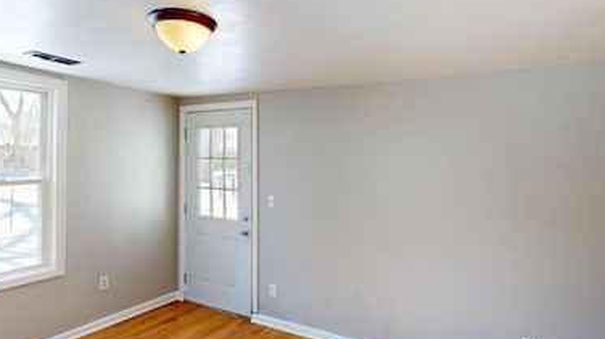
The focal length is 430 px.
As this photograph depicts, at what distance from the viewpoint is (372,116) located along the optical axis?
11.8 feet

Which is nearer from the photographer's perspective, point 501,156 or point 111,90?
point 501,156

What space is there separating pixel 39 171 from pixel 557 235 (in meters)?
3.89

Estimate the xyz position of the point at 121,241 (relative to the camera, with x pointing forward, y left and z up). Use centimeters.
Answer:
(403, 175, -71)

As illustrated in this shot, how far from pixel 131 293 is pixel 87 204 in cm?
101

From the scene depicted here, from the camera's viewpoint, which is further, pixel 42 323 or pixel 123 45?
pixel 42 323

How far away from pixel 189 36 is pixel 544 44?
1.93 m

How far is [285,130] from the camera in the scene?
403 centimetres

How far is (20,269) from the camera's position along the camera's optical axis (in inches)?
127

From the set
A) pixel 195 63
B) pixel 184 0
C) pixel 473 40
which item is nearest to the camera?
pixel 184 0

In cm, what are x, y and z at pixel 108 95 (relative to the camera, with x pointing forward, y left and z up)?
(394, 177, 66)

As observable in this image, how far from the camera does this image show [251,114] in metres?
4.21

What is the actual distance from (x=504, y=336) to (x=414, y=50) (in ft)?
6.73

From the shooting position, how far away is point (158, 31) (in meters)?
2.04

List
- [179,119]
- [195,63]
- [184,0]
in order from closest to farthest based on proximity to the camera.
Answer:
[184,0], [195,63], [179,119]

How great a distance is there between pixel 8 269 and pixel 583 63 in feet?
14.1

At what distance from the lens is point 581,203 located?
9.21 feet

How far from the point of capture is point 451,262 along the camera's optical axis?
321cm

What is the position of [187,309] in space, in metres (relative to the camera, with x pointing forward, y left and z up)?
(4.35, 1.22, -1.48)

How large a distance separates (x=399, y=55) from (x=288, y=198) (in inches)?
67.4

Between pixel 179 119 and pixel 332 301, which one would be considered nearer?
pixel 332 301

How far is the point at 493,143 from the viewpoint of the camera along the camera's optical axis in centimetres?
311

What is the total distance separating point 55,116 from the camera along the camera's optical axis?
350 centimetres
